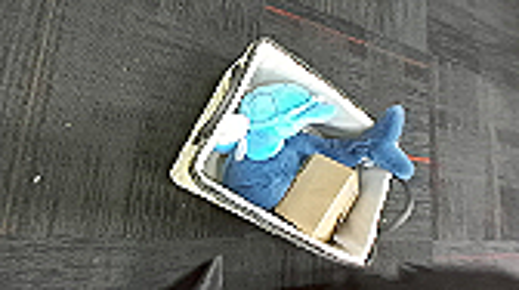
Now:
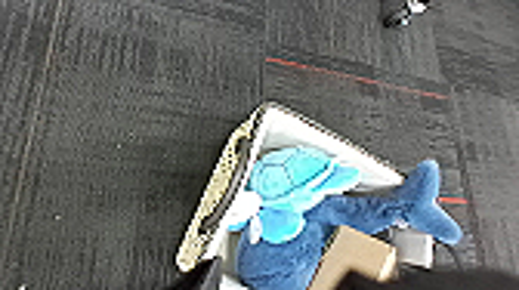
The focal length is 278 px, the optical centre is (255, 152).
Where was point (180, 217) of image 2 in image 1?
[176, 139]
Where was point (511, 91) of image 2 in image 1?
[488, 69]
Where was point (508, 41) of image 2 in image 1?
[495, 22]
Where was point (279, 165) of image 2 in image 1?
[267, 94]
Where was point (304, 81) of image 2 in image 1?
[298, 33]
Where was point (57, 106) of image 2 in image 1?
[67, 24]
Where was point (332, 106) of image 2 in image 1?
[321, 60]
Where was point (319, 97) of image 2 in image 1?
[311, 50]
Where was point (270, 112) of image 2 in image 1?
[264, 47]
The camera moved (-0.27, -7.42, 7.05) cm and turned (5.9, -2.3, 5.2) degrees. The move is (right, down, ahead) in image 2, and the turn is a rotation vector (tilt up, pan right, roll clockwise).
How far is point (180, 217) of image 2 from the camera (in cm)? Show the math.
Match in image 1: (176, 139)
Lens distortion: small
Corrected for the turn = (176, 139) rotated by (-5.9, 2.3, -5.2) degrees = (188, 174)
Parallax in y = 174 - 217 = -43 px
Pixels from centre = 174 - 152 = 22 px
Depth = (focal length × move down - pixels from centre × move ahead) / parallax = (278 × (-7.42) - 22 × 7.05) / (-43) = (-2062.76 - 155.1) / (-43) = -2217.86 / (-43) = 51.6 cm
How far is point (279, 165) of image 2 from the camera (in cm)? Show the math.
Match in image 1: (267, 94)
Lens distortion: small
Corrected for the turn = (267, 94) rotated by (-5.9, 2.3, -5.2) degrees = (274, 122)
Parallax in y = 122 - 165 = -43 px
Pixels from centre = 122 - 152 = -30 px
Depth = (focal length × move down - pixels from centre × move ahead) / parallax = (278 × (-7.42) - (-30) × 7.05) / (-43) = (-2062.76 - (-211.5)) / (-43) = -1851.26 / (-43) = 43.1 cm
